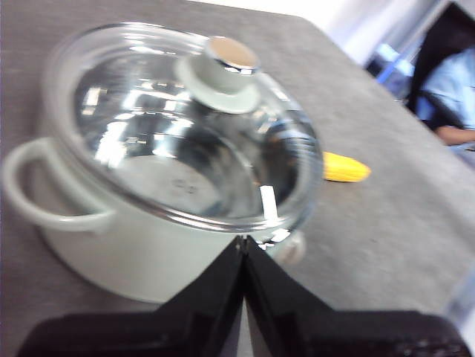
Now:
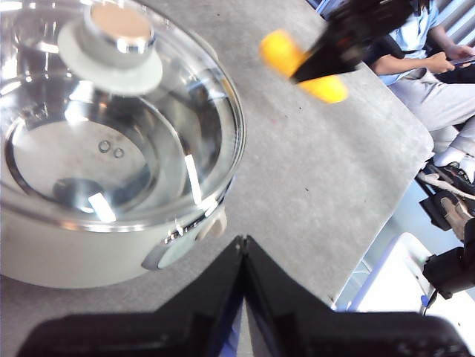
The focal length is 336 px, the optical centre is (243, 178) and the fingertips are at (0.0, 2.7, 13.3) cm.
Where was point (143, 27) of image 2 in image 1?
[248, 59]
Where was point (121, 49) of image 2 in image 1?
[229, 73]
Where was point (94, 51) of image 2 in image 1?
[206, 75]
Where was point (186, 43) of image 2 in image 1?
[271, 88]
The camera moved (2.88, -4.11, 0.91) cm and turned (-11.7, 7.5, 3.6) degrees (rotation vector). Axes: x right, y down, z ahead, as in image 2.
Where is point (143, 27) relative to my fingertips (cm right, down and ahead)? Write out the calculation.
Same point in image 1: (248, 59)
Lens distortion: small
With the camera's turn undone = (248, 59) rotated by (11.7, -7.5, -3.6) degrees = (191, -26)
Shift in y = -26 − 27 = -53 px
Pixels from centre = -26 − 178 = -204 px
Depth = (focal length × move down − pixels from centre × move ahead) / shift = (336 × (-4.11) − (-204) × 0.91) / (-53) = (-1380.96 − (-185.64)) / (-53) = -1195.32 / (-53) = 22.6 cm
Right of the camera = (x − centre x) × depth / focal length = (143 − 243) × 22.6 / 336 = -6.7 cm
Down from the camera = (y − centre y) × depth / focal length = (27 − 178) × 22.6 / 336 = -10.2 cm
Offset = (right, down, depth) − fingertips = (-6.7, -10.2, 22.6) − (0.0, 2.7, 13.3) = (-6.7, -12.9, 9.3) cm
Would closing now pinch that exact spot? no
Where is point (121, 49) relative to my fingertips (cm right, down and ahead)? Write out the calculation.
Same point in image 1: (229, 73)
Lens distortion: small
With the camera's turn undone = (229, 73) rotated by (11.7, -7.5, -3.6) degrees = (171, -9)
Shift in y = -9 − 49 = -58 px
Pixels from centre = -9 − 178 = -187 px
Depth = (focal length × move down − pixels from centre × move ahead) / shift = (336 × (-4.11) − (-187) × 0.91) / (-58) = (-1380.96 − (-170.17)) / (-58) = -1210.79 / (-58) = 20.9 cm
Right of the camera = (x − centre x) × depth / focal length = (121 − 243) × 20.9 / 336 = -7.6 cm
Down from the camera = (y − centre y) × depth / focal length = (49 − 178) × 20.9 / 336 = -8.0 cm
Offset = (right, down, depth) − fingertips = (-7.6, -8.0, 20.9) − (0.0, 2.7, 13.3) = (-7.6, -10.7, 7.6) cm
Would closing now pinch that exact spot? no
